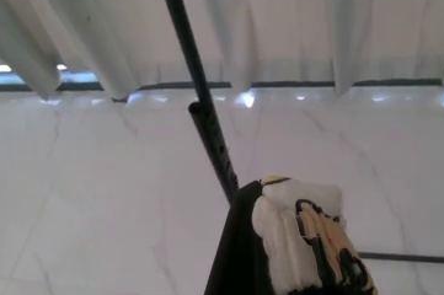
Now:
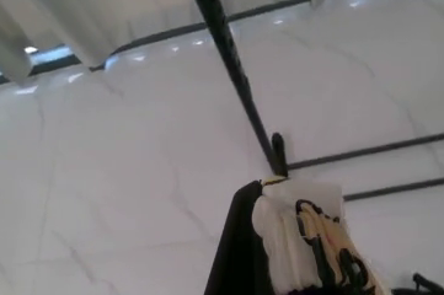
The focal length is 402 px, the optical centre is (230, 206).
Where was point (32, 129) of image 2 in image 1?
[43, 144]
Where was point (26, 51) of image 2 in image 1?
[58, 67]
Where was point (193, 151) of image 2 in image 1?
[186, 208]
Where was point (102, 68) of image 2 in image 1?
[124, 101]
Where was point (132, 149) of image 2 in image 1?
[129, 189]
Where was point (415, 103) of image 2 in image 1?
[410, 217]
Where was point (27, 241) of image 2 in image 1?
[6, 255]
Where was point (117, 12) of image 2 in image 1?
[150, 55]
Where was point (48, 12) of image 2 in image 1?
[83, 43]
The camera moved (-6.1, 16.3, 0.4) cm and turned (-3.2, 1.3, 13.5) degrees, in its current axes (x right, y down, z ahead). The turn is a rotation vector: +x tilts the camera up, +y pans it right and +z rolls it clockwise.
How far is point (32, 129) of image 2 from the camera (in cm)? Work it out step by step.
Same point in image 1: (43, 144)
Lens distortion: small
Corrected for the turn = (43, 144) rotated by (3.2, -1.3, -13.5) degrees = (18, 168)
Disparity in y = 168 - 129 = 39 px
Pixels from centre = 168 - 206 = -38 px
Depth = (focal length × move down - pixels from centre × move ahead) / disparity = (402 × 16.3 - (-38) × 0.4) / 39 = (6552.6 - (-15.2)) / 39 = 6567.8 / 39 = 168.4 cm
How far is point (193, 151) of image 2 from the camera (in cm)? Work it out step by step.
Same point in image 1: (186, 208)
Lens distortion: small
Corrected for the turn = (186, 208) rotated by (3.2, -1.3, -13.5) degrees = (176, 197)
Disparity in y = 197 - 151 = 46 px
Pixels from centre = 197 - 206 = -9 px
Depth = (focal length × move down - pixels from centre × move ahead) / disparity = (402 × 16.3 - (-9) × 0.4) / 46 = (6552.6 - (-3.6)) / 46 = 6556.2 / 46 = 142.5 cm
